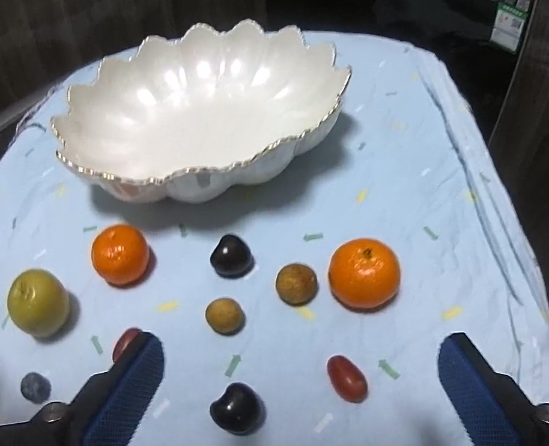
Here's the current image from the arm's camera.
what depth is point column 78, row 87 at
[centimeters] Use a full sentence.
The distance between the lens and point column 78, row 87 is 33.6 cm.

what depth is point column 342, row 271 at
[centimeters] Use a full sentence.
The distance between the lens and point column 342, row 271 is 22.1 cm.

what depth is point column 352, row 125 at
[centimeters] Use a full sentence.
The distance between the lens and point column 352, row 125 is 35.8 cm.

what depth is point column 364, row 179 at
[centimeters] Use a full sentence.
The distance between the lens and point column 364, row 179 is 30.7 cm.

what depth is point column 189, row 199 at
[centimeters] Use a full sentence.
The distance between the lens and point column 189, row 199 is 26.5 cm.

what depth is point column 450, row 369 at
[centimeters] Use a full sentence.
The distance between the lens and point column 450, row 369 is 9.4 cm.

